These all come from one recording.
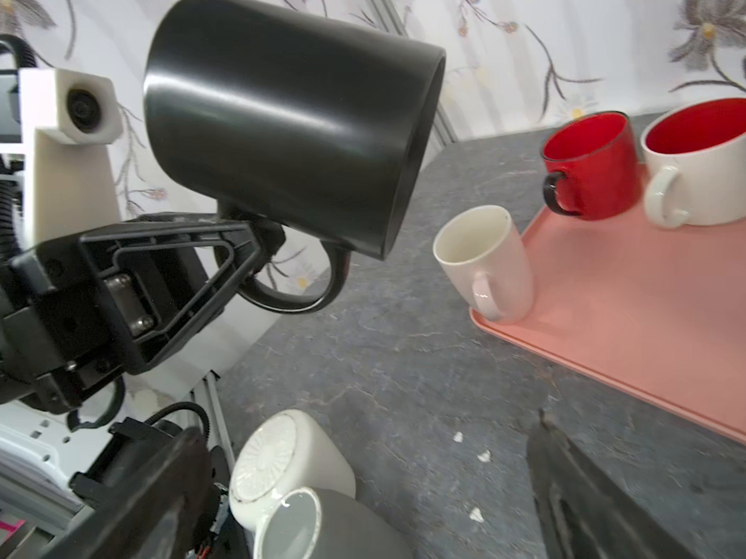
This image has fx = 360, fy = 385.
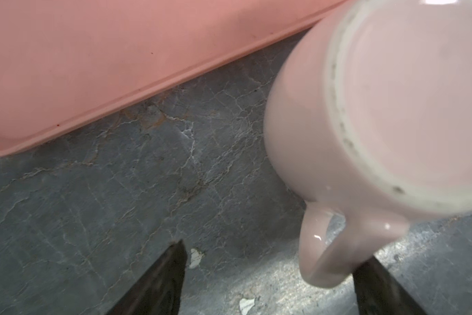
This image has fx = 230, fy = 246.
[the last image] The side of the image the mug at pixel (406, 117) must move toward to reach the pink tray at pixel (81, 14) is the left.
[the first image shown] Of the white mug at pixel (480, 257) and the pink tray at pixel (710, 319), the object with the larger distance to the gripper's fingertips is the pink tray.
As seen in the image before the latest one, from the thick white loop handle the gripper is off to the left.
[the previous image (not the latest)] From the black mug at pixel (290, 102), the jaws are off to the right as seen in the photo.
